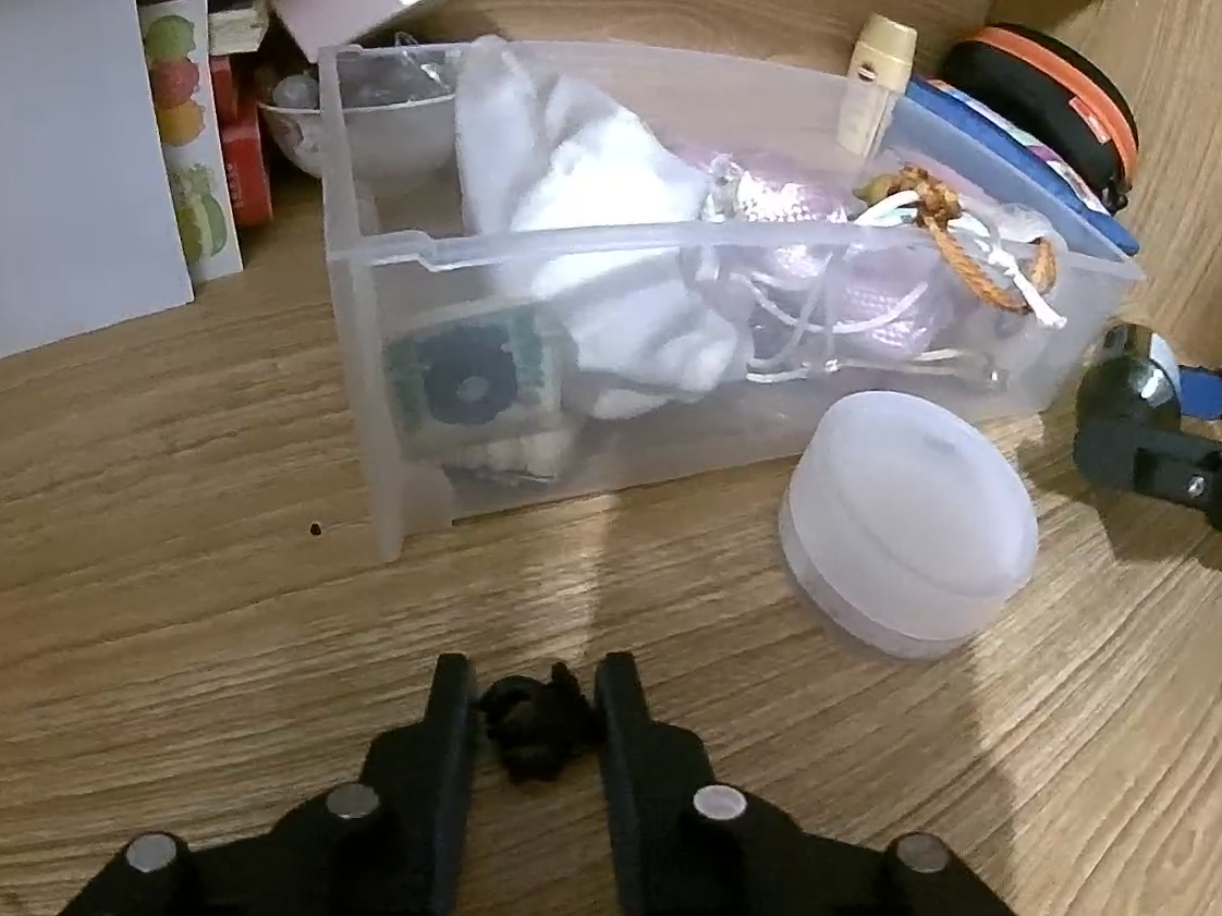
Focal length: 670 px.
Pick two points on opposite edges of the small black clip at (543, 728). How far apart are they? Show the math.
Physical span ≈ 2.0 cm
Edges: (515, 674), (564, 768)
Span in the image = sqrt((564 - 515)^2 + (768 - 674)^2) = 106 px
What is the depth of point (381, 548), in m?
0.149
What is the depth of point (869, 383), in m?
0.162
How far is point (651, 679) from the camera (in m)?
0.135
